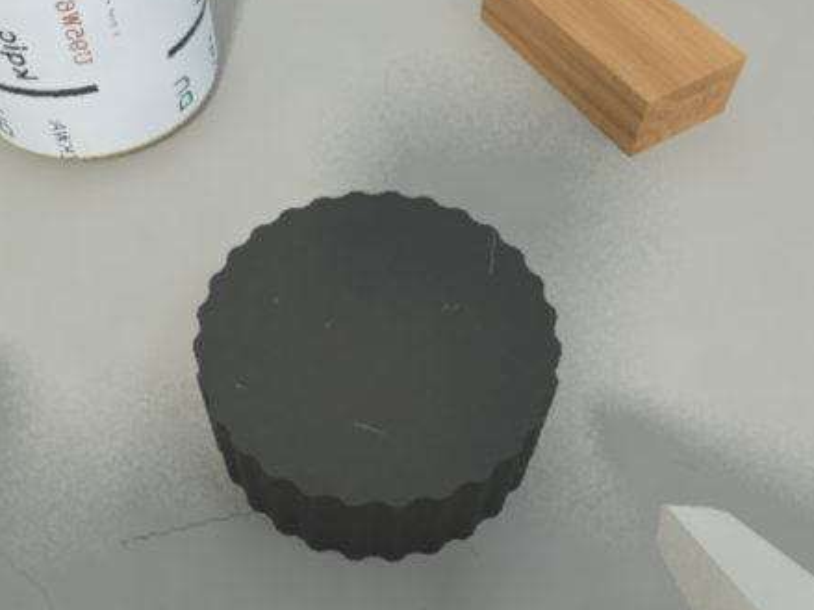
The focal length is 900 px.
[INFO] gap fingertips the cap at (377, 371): 42 millimeters
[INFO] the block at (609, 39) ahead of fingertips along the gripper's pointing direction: 99 millimeters
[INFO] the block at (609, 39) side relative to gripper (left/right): Right
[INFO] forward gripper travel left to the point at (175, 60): 93 millimeters
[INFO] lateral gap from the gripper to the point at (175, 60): 15 millimeters to the left
